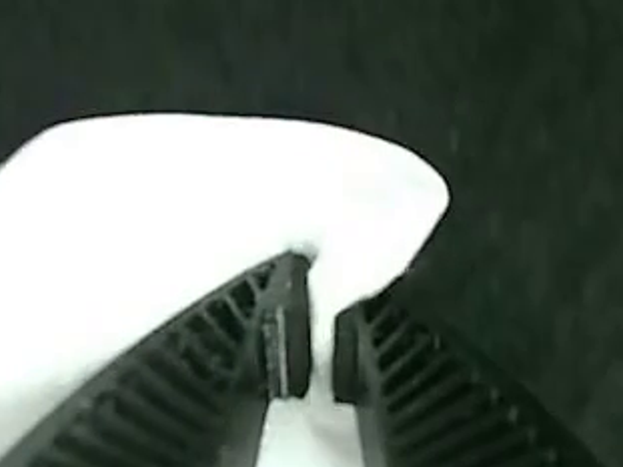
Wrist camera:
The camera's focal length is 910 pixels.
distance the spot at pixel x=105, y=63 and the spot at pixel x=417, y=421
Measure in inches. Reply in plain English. Taking depth into account, the spot at pixel x=105, y=63 and the spot at pixel x=417, y=421 are 2.8 in apart.
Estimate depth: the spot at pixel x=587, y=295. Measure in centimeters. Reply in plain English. The range from the camera to the spot at pixel x=587, y=295 is 14.6 cm.
